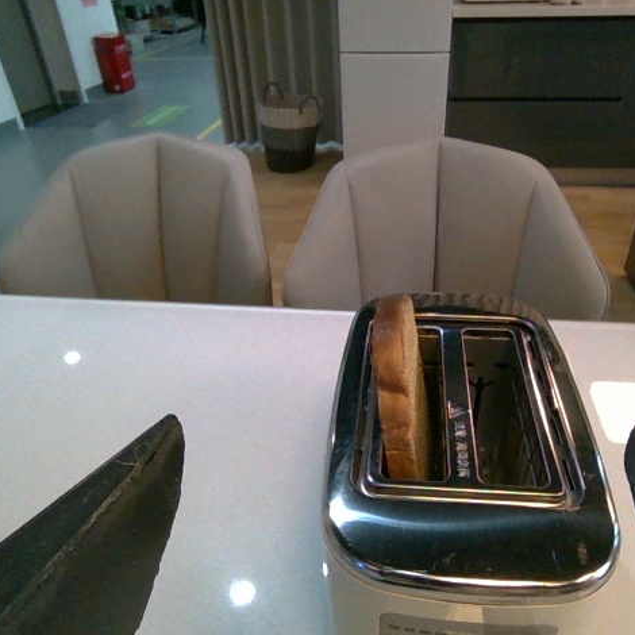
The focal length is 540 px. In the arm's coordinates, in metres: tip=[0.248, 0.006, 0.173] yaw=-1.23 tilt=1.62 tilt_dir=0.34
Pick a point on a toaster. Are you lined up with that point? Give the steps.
Toaster: at (468, 460)
Where the gripper would land if lowered straight down: below the image
Offset right in the image ≈ 0.047 m
Offset up in the image ≈ 0.149 m
Image right, in the arm's axes = (cos(yaw), sin(yaw)) = (cos(-1.23), sin(-1.23)) = (0.334, -0.942)
Image up, in the arm's axes = (-sin(yaw), cos(yaw)) = (0.942, 0.334)
Move = offset right × image right + offset up × image up = 0.047 × (0.334, -0.942) + 0.149 × (0.942, 0.334) = (0.156, 0.005) m
Goal = tip + move = (0.248, 0.006) + (0.156, 0.005) = (0.404, 0.011) m
Distance to move = √(0.156² + 0.005²) = 0.156 m
Lined up (within 0.02 m)? 0.156 ≥ 0.02, so no
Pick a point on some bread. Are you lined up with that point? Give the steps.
Bread: at (396, 384)
Where the gripper would land if lowered straight down: below the image
Offset right in the image ≈ 0.009 m
Offset up in the image ≈ 0.173 m
Image right, in the arm's axes = (cos(yaw), sin(yaw)) = (cos(-1.23), sin(-1.23)) = (0.334, -0.942)
Image up, in the arm's axes = (-sin(yaw), cos(yaw)) = (0.942, 0.334)
Move = offset right × image right + offset up × image up = 0.009 × (0.334, -0.942) + 0.173 × (0.942, 0.334) = (0.166, 0.049) m
Goal = tip + move = (0.248, 0.006) + (0.166, 0.049) = (0.414, 0.055) m
Distance to move = √(0.166² + 0.049²) = 0.173 m
Lined up (within 0.02 m)? 0.173 ≥ 0.02, so no
